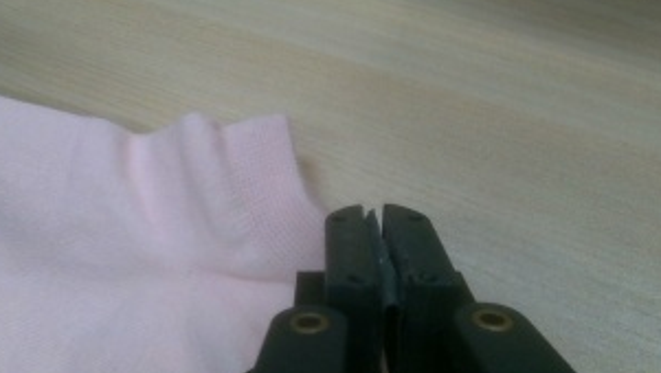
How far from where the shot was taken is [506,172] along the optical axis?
12.9 cm

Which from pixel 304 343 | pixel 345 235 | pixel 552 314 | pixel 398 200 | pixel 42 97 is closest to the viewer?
pixel 304 343

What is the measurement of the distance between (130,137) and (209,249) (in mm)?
48

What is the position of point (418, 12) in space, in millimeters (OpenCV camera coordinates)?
(29, -57, 159)

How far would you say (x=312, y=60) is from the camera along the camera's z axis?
0.159m

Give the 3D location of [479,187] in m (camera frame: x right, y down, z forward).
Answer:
(0.040, 0.000, 0.129)

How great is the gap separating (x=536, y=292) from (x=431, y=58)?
7.7 cm

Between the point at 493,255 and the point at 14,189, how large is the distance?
0.144 m

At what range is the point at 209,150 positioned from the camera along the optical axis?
146mm

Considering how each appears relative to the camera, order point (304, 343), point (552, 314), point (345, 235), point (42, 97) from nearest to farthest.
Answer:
point (304, 343) → point (345, 235) → point (552, 314) → point (42, 97)

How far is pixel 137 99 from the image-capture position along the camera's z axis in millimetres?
168

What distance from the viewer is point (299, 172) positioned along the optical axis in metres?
0.140

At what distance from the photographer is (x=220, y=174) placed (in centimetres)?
14.5

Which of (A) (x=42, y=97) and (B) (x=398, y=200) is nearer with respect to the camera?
(B) (x=398, y=200)

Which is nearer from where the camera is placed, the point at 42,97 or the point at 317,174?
the point at 317,174

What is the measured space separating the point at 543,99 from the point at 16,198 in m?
0.161

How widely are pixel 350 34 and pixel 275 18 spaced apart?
29mm

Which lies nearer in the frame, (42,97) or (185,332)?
(185,332)

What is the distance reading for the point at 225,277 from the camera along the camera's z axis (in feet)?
0.435

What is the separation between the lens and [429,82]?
14.7 cm

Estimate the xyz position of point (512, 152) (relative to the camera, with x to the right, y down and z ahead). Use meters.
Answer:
(0.050, -0.009, 0.131)

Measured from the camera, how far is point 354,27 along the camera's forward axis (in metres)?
0.162

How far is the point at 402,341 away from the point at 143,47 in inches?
5.96
